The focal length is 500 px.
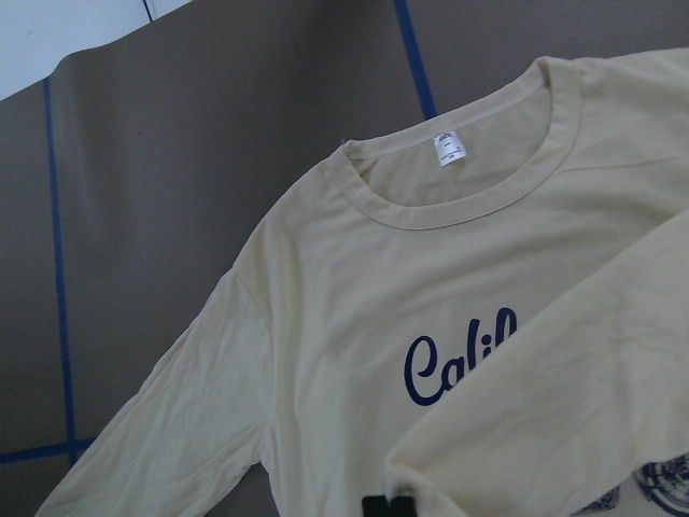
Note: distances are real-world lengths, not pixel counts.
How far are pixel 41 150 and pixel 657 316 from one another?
59.0cm

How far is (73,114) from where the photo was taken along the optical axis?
0.53 metres

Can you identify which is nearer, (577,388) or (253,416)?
(577,388)

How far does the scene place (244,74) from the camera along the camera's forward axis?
459 mm

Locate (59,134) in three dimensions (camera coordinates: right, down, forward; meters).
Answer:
(-0.309, -0.133, 0.537)

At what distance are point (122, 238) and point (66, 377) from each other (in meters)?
0.14

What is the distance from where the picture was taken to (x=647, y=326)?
0.781ft

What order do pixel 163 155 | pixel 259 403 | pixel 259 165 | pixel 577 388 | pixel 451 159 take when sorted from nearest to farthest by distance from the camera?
pixel 577 388
pixel 451 159
pixel 259 403
pixel 259 165
pixel 163 155

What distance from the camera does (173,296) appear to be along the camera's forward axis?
45.1 cm

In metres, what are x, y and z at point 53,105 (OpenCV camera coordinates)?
(-0.323, -0.168, 0.549)

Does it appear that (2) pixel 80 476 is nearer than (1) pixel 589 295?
No

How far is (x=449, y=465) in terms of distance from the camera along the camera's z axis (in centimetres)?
20.4

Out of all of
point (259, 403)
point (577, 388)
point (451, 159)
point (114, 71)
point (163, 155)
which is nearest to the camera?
point (577, 388)

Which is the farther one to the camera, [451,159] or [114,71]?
[114,71]

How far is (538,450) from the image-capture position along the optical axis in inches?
8.66

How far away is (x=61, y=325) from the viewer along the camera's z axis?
494 millimetres

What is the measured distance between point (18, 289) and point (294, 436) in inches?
13.90

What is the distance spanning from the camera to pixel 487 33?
38.1 centimetres

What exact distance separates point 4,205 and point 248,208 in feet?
1.04

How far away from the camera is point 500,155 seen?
363 mm

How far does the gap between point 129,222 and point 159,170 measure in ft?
0.19

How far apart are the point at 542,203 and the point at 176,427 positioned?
0.35 m

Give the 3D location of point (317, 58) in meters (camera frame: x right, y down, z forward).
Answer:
(-0.025, -0.173, 0.434)
